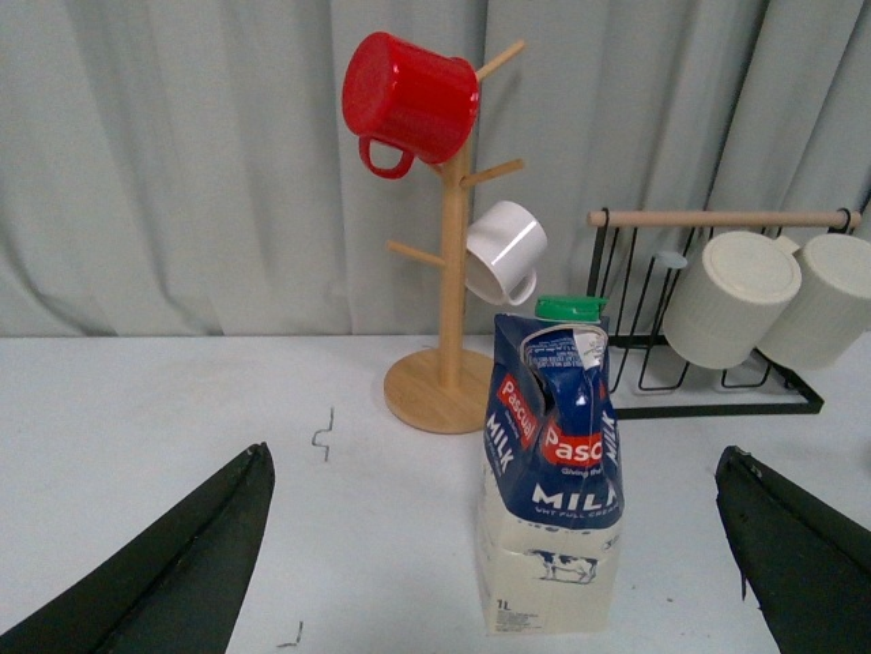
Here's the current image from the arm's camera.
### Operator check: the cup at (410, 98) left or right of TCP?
left

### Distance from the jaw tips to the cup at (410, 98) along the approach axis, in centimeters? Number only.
28.9

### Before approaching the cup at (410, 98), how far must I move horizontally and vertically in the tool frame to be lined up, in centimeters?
left 2.4 / up 2.8

